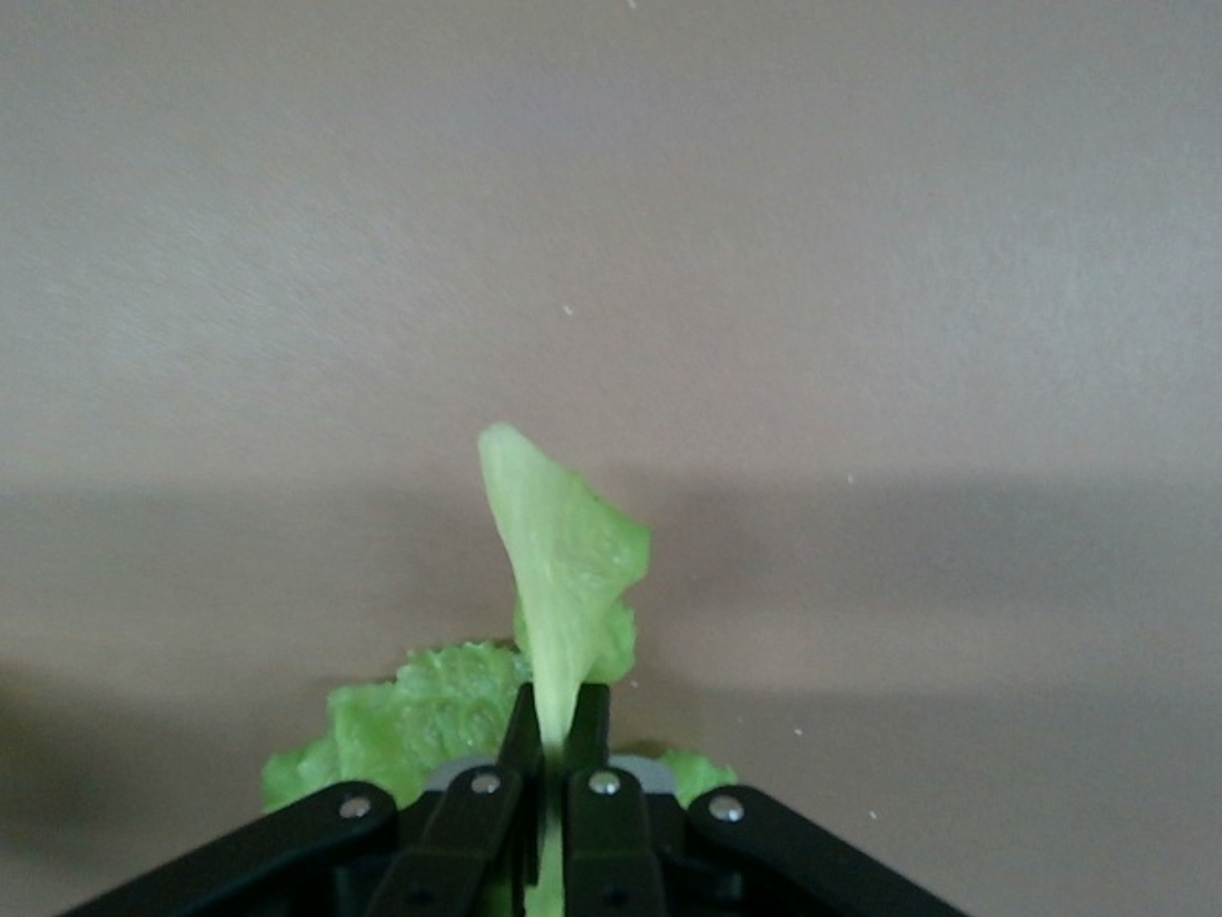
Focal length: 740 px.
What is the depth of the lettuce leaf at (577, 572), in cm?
16.2
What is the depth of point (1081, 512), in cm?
18.0
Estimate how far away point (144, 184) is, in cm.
17.3
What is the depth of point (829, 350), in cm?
17.6
